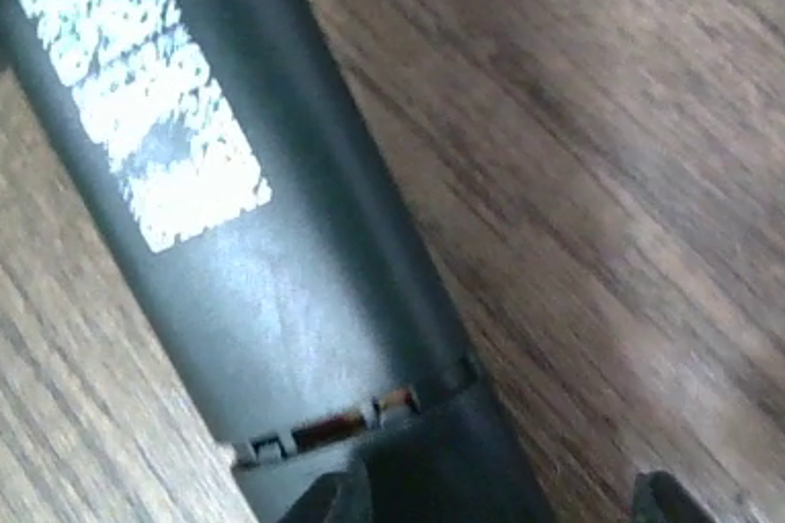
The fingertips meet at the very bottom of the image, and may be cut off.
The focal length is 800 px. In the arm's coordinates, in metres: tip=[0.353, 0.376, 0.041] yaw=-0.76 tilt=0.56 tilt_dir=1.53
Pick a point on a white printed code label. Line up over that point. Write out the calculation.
White printed code label: pixel (105, 15)
Where the gripper would land: (540, 508)
Offset right in the picture ≈ -0.040 m
Offset up in the picture ≈ 0.058 m
Picture right, in the arm's axes = (cos(yaw), sin(yaw)) = (cos(-0.76), sin(-0.76)) = (0.725, -0.689)
Picture up, in the arm's axes = (-sin(yaw), cos(yaw)) = (0.689, 0.725)
Move = offset right · picture right + offset up · picture up = -0.040 · (0.725, -0.689) + 0.058 · (0.689, 0.725) = (0.011, 0.070) m
New position = tip + move = (0.353, 0.376) + (0.011, 0.070) = (0.364, 0.446) m
Distance to move = √(0.011² + 0.070²) = 0.071 m
Lined up before moving (within 0.02 m)? 0.071 ≥ 0.02, so no
